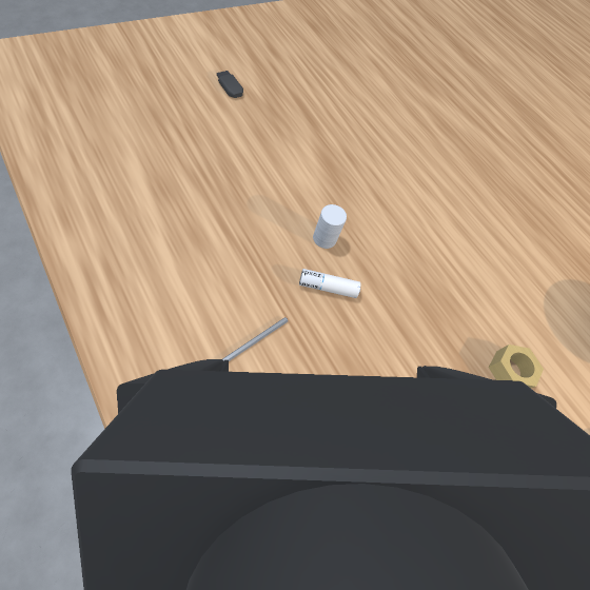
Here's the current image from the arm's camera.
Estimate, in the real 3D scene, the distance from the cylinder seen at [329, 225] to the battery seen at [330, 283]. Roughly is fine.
49 mm.
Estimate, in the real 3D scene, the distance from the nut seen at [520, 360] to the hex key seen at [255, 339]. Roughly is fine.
221 mm.
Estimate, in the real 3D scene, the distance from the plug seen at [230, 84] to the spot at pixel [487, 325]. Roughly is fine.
357 mm.
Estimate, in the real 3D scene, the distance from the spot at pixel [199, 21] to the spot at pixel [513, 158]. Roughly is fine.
411 mm.
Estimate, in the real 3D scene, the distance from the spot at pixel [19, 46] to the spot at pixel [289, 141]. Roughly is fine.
298 mm.
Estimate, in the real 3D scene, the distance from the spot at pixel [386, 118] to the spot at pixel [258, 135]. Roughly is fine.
155 mm.
